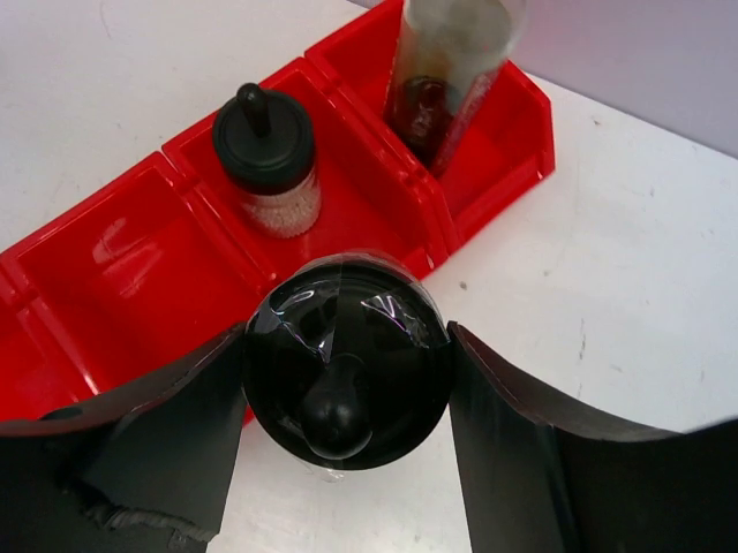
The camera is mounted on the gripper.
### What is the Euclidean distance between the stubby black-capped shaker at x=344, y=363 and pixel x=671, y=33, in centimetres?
Measured in 3D, the distance from the stubby black-capped shaker at x=344, y=363 to pixel x=671, y=33 is 39.3 cm.

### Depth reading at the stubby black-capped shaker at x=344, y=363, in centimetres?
The estimated depth of the stubby black-capped shaker at x=344, y=363 from the camera is 12.0 cm.

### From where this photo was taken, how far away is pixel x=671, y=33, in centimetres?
The estimated depth of pixel x=671, y=33 from the camera is 34.5 cm.

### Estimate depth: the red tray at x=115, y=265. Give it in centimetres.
The red tray at x=115, y=265 lies at roughly 35.1 cm from the camera.

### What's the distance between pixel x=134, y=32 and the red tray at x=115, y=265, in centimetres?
The red tray at x=115, y=265 lies at a distance from pixel x=134, y=32 of about 21.9 cm.

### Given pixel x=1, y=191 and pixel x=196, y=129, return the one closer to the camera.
Measured from the camera, the closer of pixel x=1, y=191 and pixel x=196, y=129 is pixel x=196, y=129.

